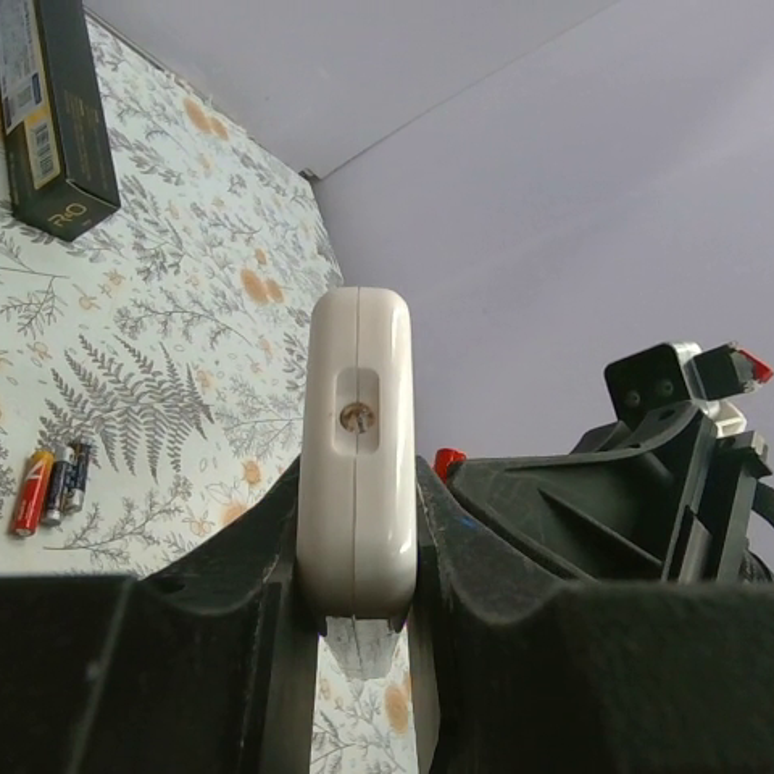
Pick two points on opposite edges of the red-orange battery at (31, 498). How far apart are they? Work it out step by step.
Real size ≈ 4.4 cm
Edge pixels: (22, 535), (45, 449)
Size in the image = √((45 - 22)² + (535 - 449)²) = 89 px
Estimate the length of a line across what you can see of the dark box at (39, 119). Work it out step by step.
Real size ≈ 6.0 cm
Edge pixels: (3, 124), (102, 111)
Size in the image = √((102 - 3)² + (124 - 111)²) = 100 px
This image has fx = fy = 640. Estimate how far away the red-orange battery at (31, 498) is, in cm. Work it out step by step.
Distance = focal length × real size / size in the image = 640 × 4.4 / 89 = 31.6 cm
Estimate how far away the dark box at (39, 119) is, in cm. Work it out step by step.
Distance = focal length × real size / size in the image = 640 × 6.0 / 100 = 38.4 cm
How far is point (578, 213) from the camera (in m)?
0.790
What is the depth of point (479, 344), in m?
0.824
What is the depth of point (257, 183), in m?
0.732
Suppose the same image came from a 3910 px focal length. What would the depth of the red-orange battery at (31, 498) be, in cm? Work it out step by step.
Distance = focal length × real size / size in the image = 3910 × 4.4 / 89 = 193.3 cm
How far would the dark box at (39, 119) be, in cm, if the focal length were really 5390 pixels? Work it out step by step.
Distance = focal length × real size / size in the image = 5390 × 6.0 / 100 = 323.4 cm
